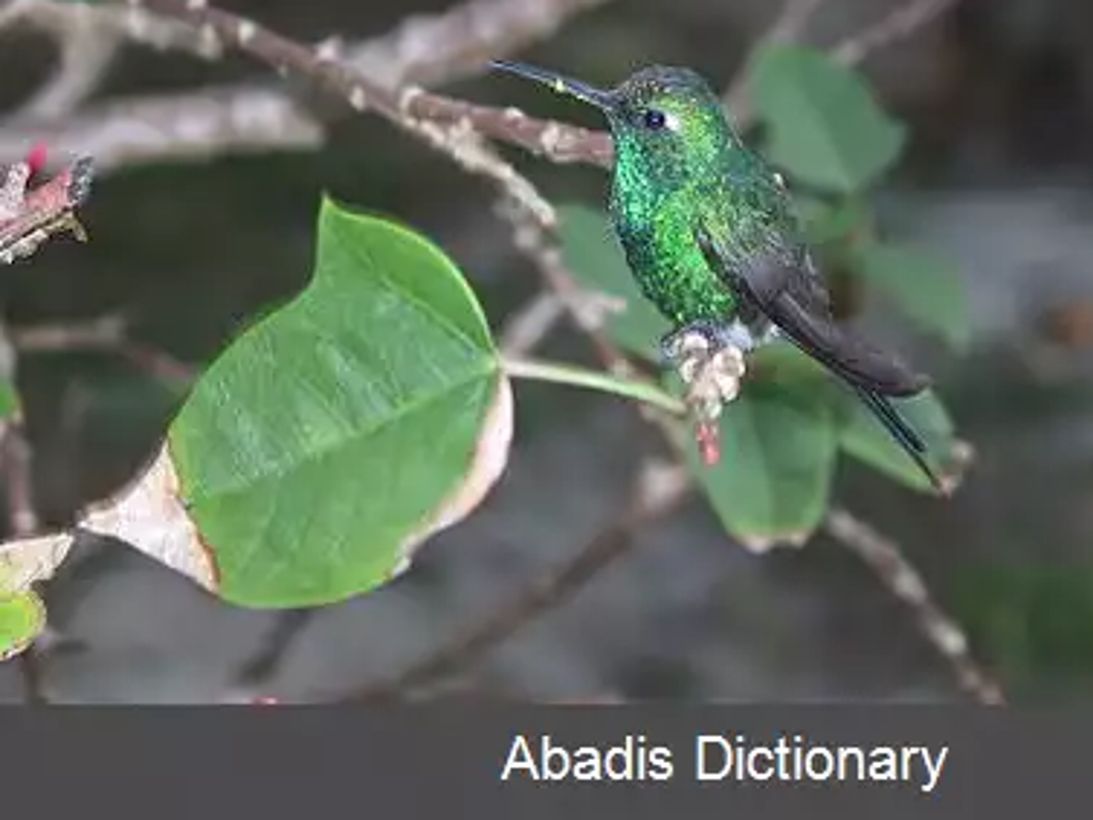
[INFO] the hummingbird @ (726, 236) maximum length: 89 millimetres
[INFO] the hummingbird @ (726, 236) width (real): 26 millimetres
